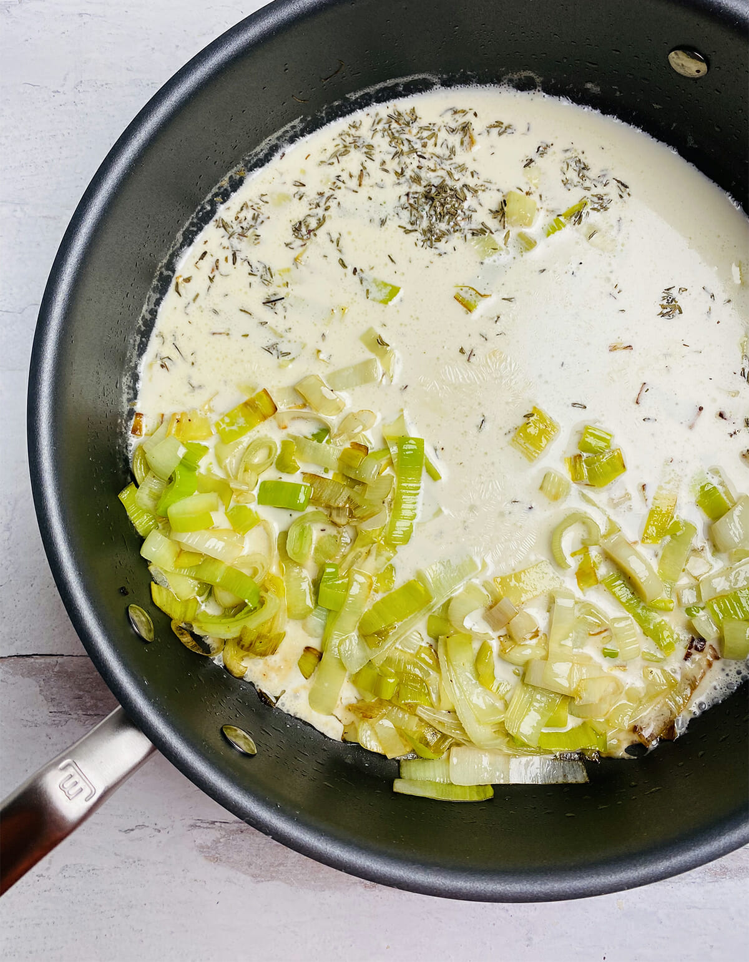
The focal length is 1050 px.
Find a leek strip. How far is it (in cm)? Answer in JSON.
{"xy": [510, 769], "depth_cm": 32.4}
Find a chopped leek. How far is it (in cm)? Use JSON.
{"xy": [406, 490], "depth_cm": 32.1}
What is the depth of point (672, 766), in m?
0.324
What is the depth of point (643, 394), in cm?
32.7
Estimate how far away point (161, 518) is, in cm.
32.5
